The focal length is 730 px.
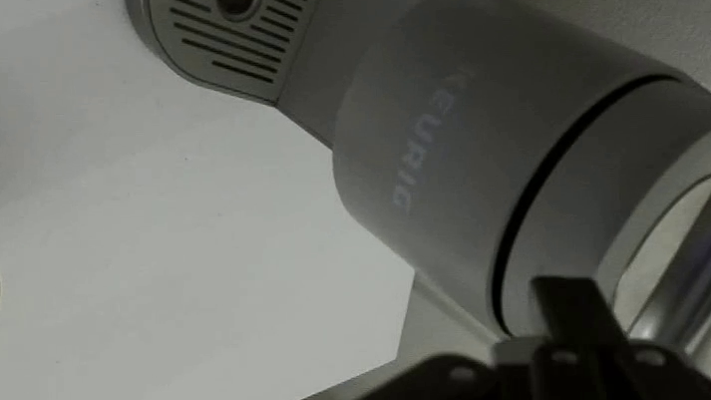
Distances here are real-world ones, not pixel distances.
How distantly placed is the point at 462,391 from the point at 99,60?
0.352 m

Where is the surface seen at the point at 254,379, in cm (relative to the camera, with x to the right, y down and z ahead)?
(-8.4, 15.2, 62.2)

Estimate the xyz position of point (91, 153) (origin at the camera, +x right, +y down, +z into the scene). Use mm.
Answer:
(-147, -26, 436)

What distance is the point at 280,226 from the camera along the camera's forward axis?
1.808 feet

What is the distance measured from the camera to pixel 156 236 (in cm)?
49.0

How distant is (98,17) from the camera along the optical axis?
0.402 m

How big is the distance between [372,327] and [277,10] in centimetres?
34.4

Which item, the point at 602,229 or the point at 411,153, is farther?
the point at 411,153

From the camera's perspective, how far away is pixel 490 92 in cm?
23.0

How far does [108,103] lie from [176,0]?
0.074m

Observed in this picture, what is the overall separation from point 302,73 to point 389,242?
0.197 meters

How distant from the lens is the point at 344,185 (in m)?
0.279

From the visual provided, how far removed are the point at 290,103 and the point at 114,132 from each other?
0.100m

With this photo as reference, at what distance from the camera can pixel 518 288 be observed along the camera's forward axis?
21.6 cm

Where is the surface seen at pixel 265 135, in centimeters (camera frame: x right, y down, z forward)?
(-5.9, -4.3, 50.1)

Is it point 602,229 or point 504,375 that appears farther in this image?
point 602,229

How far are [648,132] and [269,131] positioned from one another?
33.1cm

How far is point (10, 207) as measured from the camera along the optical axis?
0.424 metres

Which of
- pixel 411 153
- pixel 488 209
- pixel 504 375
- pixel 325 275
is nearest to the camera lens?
pixel 504 375

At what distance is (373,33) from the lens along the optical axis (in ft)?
1.313

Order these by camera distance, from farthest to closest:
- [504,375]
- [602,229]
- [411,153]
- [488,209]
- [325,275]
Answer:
[325,275] → [411,153] → [488,209] → [602,229] → [504,375]

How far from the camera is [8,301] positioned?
450mm

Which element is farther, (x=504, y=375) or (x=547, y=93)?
(x=547, y=93)
